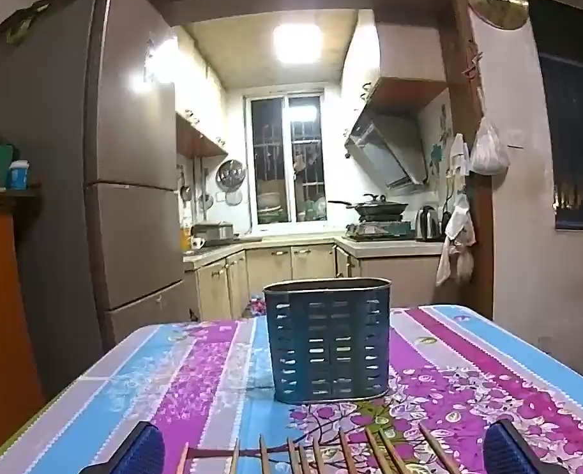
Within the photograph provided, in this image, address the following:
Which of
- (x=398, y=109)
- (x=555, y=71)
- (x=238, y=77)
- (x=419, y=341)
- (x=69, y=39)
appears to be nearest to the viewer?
(x=419, y=341)

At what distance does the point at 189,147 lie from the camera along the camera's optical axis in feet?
10.732

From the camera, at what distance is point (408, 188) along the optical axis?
8.920ft

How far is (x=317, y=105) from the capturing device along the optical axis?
3.893 metres

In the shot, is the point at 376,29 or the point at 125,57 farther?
the point at 376,29

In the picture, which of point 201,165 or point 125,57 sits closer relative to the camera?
point 125,57

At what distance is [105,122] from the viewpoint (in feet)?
3.286

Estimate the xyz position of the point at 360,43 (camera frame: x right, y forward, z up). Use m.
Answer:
(0.419, 2.345, 1.289)

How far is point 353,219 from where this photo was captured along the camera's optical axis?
10.999 ft

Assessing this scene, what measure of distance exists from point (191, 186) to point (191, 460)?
348.8 centimetres

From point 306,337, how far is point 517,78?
69.63 inches

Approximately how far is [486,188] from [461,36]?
751 millimetres

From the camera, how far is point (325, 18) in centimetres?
241.0

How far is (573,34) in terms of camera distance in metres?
1.620

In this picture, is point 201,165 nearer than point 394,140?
No

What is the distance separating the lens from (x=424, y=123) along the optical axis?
239.6 centimetres

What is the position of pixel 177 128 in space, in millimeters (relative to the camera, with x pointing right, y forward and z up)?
(-788, 2585, 767)

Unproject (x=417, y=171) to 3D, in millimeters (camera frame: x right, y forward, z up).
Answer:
(805, 2458, 446)

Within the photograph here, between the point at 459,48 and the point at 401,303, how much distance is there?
130.9 cm

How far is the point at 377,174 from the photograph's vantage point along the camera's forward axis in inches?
133.15

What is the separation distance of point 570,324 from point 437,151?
4.080 ft

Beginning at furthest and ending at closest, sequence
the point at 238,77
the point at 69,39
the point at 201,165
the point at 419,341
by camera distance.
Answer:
the point at 201,165, the point at 238,77, the point at 69,39, the point at 419,341

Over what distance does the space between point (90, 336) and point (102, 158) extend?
49.3cm
